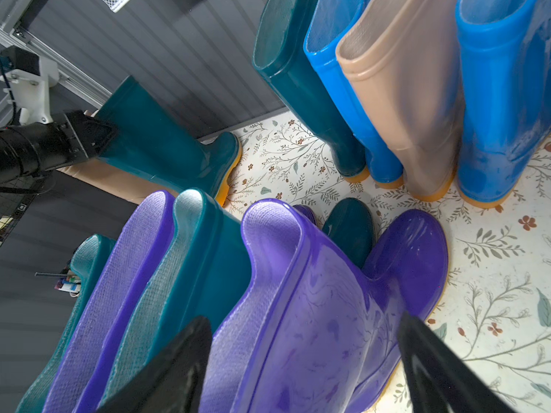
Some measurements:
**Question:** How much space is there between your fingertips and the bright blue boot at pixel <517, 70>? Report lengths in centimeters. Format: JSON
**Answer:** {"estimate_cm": 17.8}

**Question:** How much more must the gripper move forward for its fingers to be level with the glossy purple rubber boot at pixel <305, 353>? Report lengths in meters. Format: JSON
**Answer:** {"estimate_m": 0.022}

